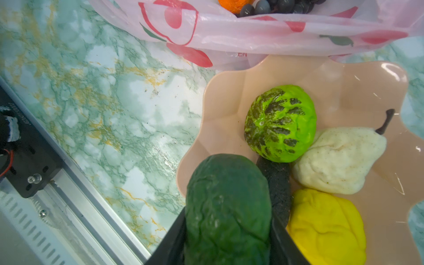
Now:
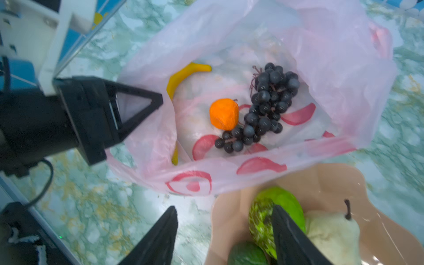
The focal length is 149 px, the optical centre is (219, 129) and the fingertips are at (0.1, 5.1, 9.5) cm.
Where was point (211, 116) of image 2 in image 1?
out of view
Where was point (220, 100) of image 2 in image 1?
out of view
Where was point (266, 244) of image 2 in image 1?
[263, 138]
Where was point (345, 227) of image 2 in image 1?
[370, 141]
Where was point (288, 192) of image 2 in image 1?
[302, 89]
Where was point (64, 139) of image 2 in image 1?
out of view
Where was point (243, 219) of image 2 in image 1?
[239, 125]
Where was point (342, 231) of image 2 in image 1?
[363, 144]
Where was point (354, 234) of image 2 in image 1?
[376, 151]
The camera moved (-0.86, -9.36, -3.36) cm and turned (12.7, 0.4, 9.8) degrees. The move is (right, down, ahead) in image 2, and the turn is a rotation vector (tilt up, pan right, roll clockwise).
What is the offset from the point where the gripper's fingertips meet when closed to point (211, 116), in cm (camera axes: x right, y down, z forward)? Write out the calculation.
In image 1: out of view, so can't triangulate
Estimated depth ≈ 24.1 cm
Right of the camera = (x - centre x) × depth / focal length = (211 - 219) × 24.1 / 149 = -1.3 cm
Down from the camera = (y - centre y) × depth / focal length = (116 - 129) × 24.1 / 149 = -2.1 cm
Offset = (right, down, depth) - fingertips = (-1.3, -2.1, 24.1) - (0.1, 5.1, 9.5) = (-1.4, -7.2, 14.6) cm
Between the fingers? no
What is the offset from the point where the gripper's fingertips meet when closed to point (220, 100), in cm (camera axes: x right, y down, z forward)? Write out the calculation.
In image 1: out of view, so can't triangulate
Estimated depth ≈ 23.5 cm
Right of the camera ≈ 0.1 cm
Down from the camera ≈ -4.4 cm
Offset = (right, down, depth) - fingertips = (0.1, -4.4, 23.5) - (0.1, 5.1, 9.5) = (0.0, -9.5, 14.0) cm
Between the fingers? no
